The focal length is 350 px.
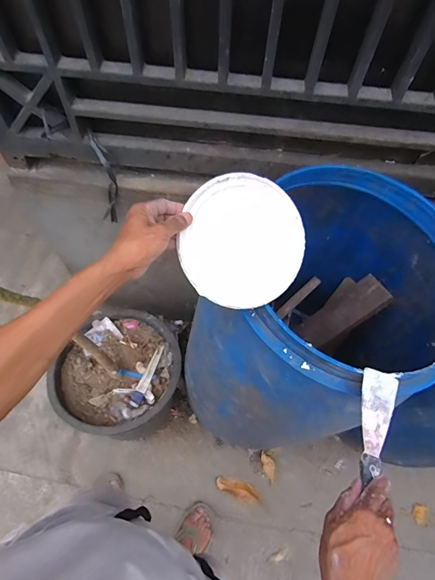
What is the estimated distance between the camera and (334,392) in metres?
0.510

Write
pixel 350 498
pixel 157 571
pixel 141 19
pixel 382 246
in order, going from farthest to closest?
1. pixel 382 246
2. pixel 141 19
3. pixel 350 498
4. pixel 157 571

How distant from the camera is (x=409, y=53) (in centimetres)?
56.5

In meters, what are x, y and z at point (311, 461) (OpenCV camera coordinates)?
(0.329, 0.602, 1.227)

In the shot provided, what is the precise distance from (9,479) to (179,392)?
25.56 inches

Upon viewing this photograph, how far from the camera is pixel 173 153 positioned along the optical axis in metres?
0.787

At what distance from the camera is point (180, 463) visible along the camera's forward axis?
1.265m

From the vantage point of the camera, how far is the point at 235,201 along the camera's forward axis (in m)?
0.479

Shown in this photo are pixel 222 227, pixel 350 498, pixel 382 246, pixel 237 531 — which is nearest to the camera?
pixel 350 498

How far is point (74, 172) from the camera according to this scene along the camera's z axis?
2.770ft

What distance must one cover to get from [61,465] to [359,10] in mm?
1499

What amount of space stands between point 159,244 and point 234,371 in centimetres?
31.6

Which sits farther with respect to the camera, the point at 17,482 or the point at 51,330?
the point at 17,482

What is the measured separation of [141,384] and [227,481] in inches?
18.94

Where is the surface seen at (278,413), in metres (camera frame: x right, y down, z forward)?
(0.112, 0.226, 0.638)

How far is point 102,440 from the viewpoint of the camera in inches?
51.27

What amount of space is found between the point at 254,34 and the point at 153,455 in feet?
4.184

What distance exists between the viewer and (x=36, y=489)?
47.20 inches

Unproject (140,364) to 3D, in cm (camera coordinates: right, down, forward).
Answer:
(-25.8, 25.3, 117.8)

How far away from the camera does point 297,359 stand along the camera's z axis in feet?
1.647

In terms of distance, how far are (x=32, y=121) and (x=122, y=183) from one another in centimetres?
22.1

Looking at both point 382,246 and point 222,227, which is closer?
point 222,227
